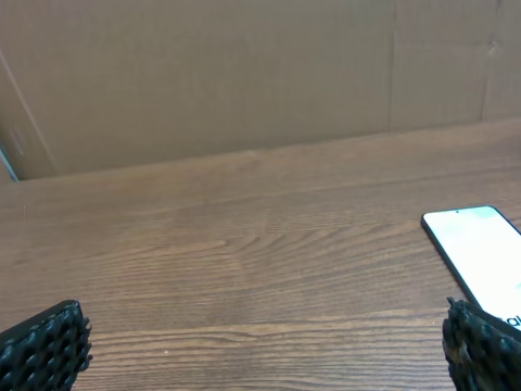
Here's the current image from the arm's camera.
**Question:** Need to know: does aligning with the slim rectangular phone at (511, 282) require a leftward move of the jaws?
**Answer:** Nope

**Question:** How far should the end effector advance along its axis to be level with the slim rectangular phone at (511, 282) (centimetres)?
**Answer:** Approximately 15 centimetres

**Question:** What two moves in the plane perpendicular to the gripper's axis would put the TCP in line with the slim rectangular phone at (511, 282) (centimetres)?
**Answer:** Right by 21 centimetres / down by 12 centimetres

